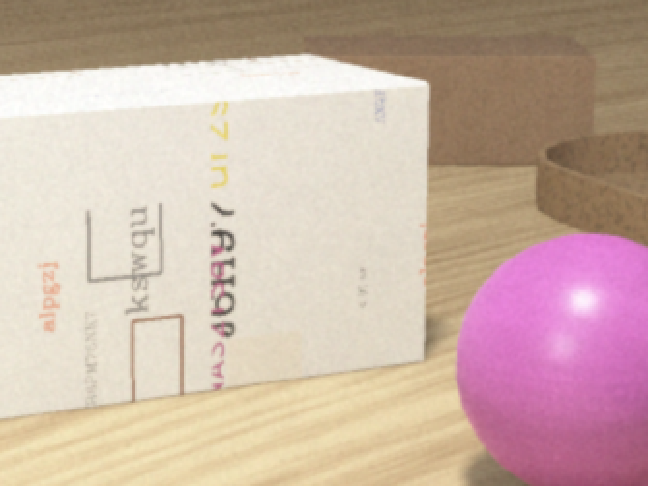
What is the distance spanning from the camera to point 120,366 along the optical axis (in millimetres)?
479

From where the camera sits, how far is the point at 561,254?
16.07 inches

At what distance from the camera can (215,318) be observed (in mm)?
489

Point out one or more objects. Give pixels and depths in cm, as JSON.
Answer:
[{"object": "ball", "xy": [590, 366], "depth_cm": 39.3}]

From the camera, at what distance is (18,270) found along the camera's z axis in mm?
460
